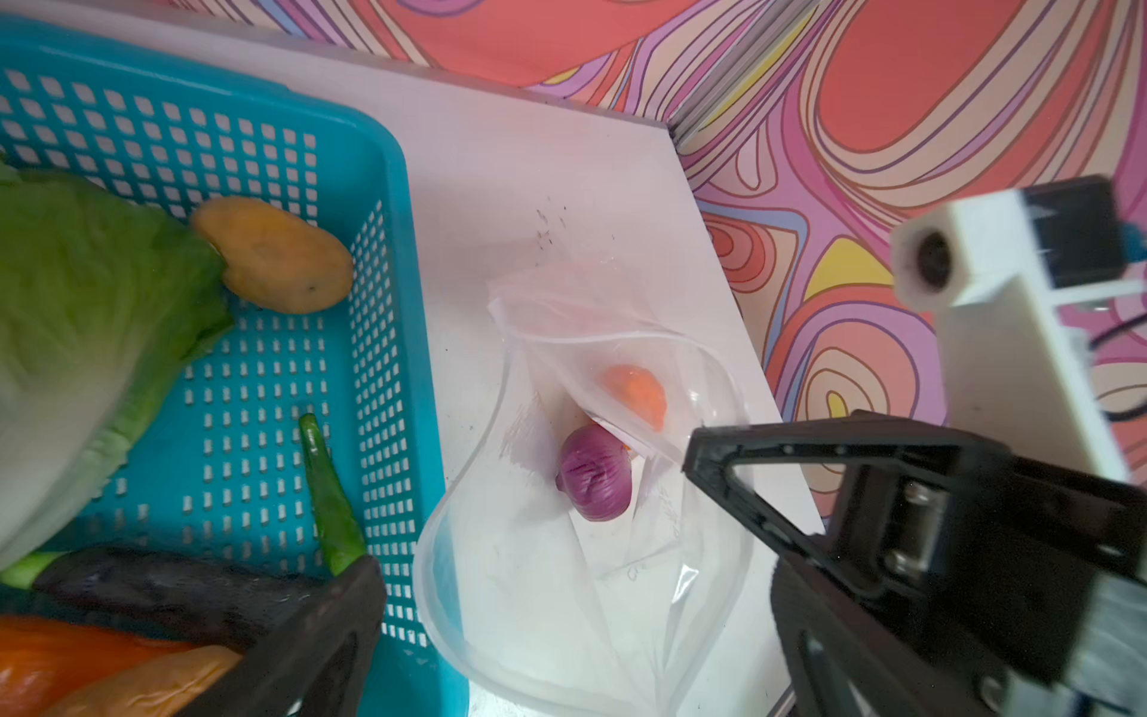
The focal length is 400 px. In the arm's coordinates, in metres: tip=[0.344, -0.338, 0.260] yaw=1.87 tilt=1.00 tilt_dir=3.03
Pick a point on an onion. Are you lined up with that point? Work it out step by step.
Onion: at (595, 479)
Spot straight below the gripper: (414, 561)
Error right in the picture ≈ 0.132 m
Error up in the picture ≈ 0.050 m
Picture right, in the arm's axes = (cos(yaw), sin(yaw)) = (cos(1.87), sin(1.87)) = (-0.295, 0.956)
Picture up, in the arm's axes = (-sin(yaw), cos(yaw)) = (-0.956, -0.295)
Move = error right × picture right + error up × picture up = 0.132 × (-0.295, 0.956) + 0.050 × (-0.956, -0.295) = (-0.087, 0.111) m
New position = tip + move = (0.344, -0.338) + (-0.087, 0.111) = (0.257, -0.227) m
Length of the move = √((-0.087)² + 0.111²) = 0.141 m
Lined up (within 0.02 m)? 0.141 ≥ 0.02, so no
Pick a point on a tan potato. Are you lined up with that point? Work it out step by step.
Tan potato: at (288, 264)
Spot straight below the gripper: (414, 561)
Error right in the picture ≈ -0.096 m
Error up in the picture ≈ 0.160 m
Picture right, in the arm's axes = (cos(yaw), sin(yaw)) = (cos(1.87), sin(1.87)) = (-0.295, 0.956)
Picture up, in the arm's axes = (-sin(yaw), cos(yaw)) = (-0.956, -0.295)
Move = error right × picture right + error up × picture up = -0.096 × (-0.295, 0.956) + 0.160 × (-0.956, -0.295) = (-0.125, -0.139) m
New position = tip + move = (0.344, -0.338) + (-0.125, -0.139) = (0.219, -0.477) m
Length of the move = √((-0.125)² + (-0.139)²) = 0.187 m
Lined up (within 0.02 m)? 0.187 ≥ 0.02, so no
